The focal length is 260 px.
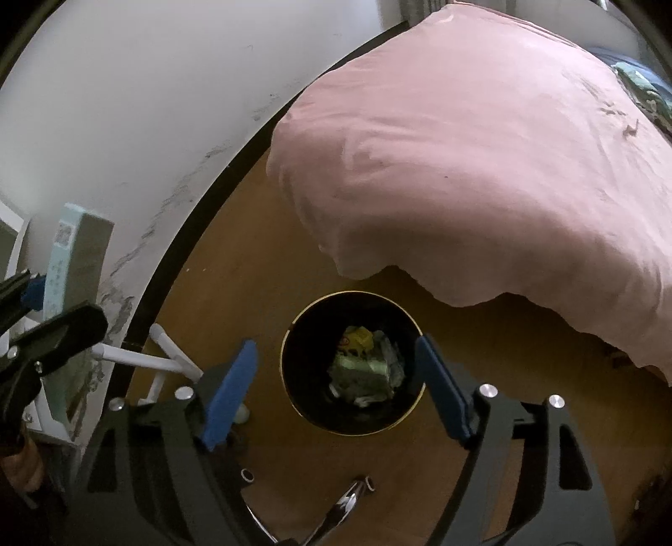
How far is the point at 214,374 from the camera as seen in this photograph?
0.266 feet

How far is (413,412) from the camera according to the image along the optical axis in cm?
52.4

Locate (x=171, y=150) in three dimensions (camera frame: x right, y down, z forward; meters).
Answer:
(-0.540, -0.412, 0.639)

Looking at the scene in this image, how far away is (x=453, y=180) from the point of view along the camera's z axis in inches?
10.09

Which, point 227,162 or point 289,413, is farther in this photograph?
point 227,162

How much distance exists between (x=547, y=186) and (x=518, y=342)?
1.483 feet

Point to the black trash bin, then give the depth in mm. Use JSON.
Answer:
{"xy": [303, 370], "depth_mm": 460}

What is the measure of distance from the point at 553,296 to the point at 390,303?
0.273 m

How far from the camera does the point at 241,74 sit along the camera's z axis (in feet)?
2.306

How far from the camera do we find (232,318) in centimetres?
71.9

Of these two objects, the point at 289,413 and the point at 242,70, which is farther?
the point at 242,70

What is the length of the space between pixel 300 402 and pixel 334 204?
31.2 cm

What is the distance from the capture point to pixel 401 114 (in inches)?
12.81

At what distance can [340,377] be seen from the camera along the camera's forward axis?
52.8cm

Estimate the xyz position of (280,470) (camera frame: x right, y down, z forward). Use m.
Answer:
(-0.148, 0.512, 0.523)

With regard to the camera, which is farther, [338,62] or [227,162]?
[338,62]

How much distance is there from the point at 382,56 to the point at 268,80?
64.1 centimetres

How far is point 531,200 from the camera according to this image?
0.724 ft
